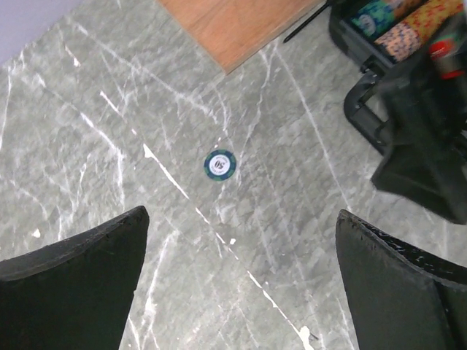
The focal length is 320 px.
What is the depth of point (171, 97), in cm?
43.1
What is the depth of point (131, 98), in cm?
43.9
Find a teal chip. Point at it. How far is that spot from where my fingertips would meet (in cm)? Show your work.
Where the fingertips would meet: pixel (241, 214), depth: about 14.9 cm
Teal chip: pixel (220, 163), depth: about 39.4 cm
Forward = object depth - fingertip depth = 39.4 - 14.9 = 24.5 cm
Right of the fingertips: about -3.7 cm
Down from the fingertips: about -3.4 cm
Distance = sqrt(forward^2 + right^2 + down^2) = sqrt(24.5^2 + (-3.7)^2 + (-3.4)^2) = 25.0 cm
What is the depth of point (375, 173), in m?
0.232
